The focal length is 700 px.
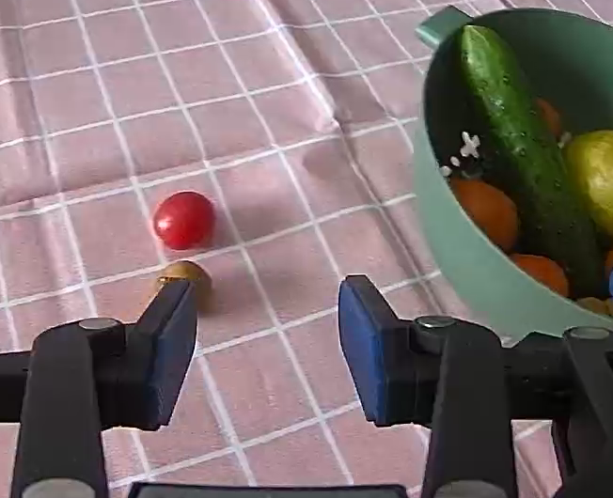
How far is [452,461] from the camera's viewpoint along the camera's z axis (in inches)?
2.84

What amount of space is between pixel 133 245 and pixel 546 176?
0.206 m

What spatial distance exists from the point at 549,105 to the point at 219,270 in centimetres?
20.7

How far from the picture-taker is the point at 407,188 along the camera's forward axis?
38.6 centimetres

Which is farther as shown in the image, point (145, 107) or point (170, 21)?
point (170, 21)

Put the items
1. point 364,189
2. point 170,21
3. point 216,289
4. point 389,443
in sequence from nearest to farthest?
point 389,443 < point 216,289 < point 364,189 < point 170,21

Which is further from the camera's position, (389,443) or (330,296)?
(330,296)

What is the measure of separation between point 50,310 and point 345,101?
20.8 centimetres

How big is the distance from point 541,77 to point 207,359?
248 mm

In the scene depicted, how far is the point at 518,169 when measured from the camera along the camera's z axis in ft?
1.100

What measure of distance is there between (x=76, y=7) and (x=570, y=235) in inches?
12.94

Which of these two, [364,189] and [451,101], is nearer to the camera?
[451,101]

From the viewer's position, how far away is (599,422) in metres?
0.078

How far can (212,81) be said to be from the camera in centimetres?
40.2

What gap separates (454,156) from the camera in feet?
1.161

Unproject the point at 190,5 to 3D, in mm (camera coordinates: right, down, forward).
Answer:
(-76, -159, 436)

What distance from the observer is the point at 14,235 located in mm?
325

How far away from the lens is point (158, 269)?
1.090 ft

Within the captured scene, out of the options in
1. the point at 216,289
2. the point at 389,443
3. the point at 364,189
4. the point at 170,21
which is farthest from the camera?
the point at 170,21

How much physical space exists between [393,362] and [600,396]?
35mm

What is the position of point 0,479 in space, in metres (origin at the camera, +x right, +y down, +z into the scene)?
(-0.125, 0.102, 0.266)

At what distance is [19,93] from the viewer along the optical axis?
36.9 cm

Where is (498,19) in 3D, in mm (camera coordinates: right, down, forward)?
(106, -121, 355)
